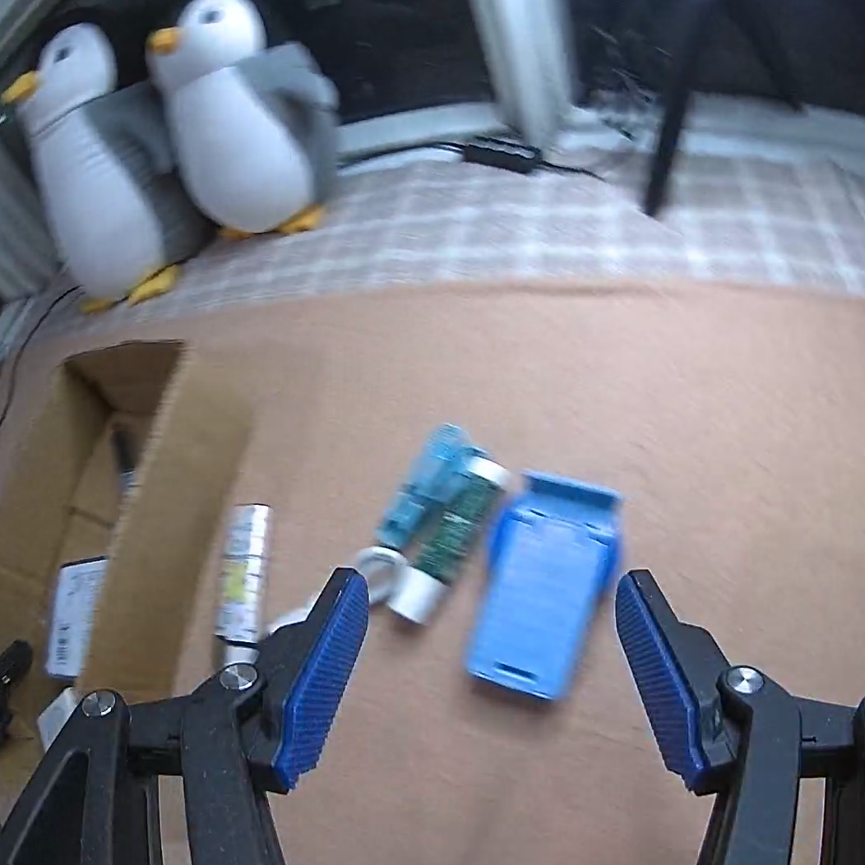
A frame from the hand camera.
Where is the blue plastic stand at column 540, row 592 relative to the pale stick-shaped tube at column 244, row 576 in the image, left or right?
right
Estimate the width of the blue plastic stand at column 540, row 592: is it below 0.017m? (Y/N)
N
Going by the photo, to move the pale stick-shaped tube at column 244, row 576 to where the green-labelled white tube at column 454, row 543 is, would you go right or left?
right
